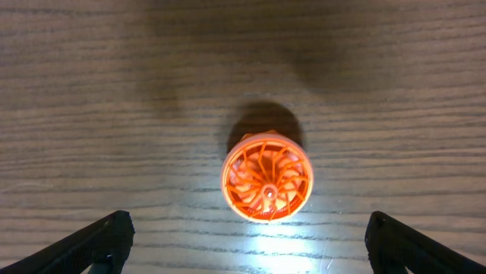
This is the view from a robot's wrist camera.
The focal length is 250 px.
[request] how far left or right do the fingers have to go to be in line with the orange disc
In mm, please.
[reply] 13 millimeters to the right
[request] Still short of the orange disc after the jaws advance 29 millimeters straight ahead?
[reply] Yep
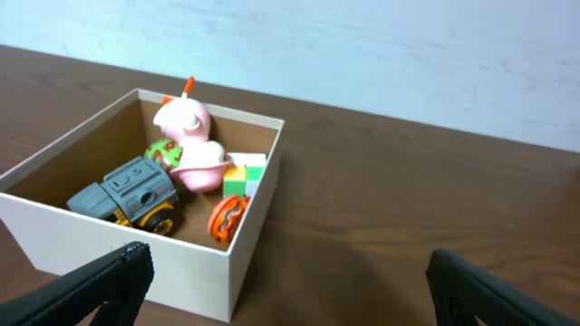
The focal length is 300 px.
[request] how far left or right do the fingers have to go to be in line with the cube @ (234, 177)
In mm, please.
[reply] 59 millimeters to the left
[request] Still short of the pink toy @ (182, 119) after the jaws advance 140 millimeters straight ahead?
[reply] Yep
